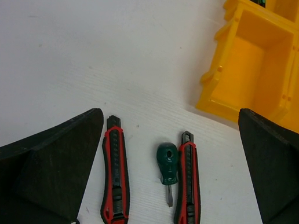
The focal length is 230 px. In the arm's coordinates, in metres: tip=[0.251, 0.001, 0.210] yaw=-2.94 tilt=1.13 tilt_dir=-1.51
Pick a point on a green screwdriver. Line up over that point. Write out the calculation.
Green screwdriver: at (168, 164)
Spot straight below the gripper: (138, 128)
Gap right in the picture ≈ 0.042 m
Gap up in the picture ≈ -0.053 m
Picture right, in the arm's axes = (cos(yaw), sin(yaw)) = (cos(-2.94), sin(-2.94)) = (-0.980, -0.200)
Picture up, in the arm's axes = (-sin(yaw), cos(yaw)) = (0.200, -0.980)
Move = gap right × picture right + gap up × picture up = 0.042 × (-0.980, -0.200) + (-0.053) × (0.200, -0.980) = (-0.052, 0.044) m
New position = tip + move = (0.251, 0.001) + (-0.052, 0.044) = (0.199, 0.045) m
Length of the move = √((-0.052)² + 0.044²) = 0.068 m
Already lined up (within 0.02 m)? 0.068 ≥ 0.02, so no
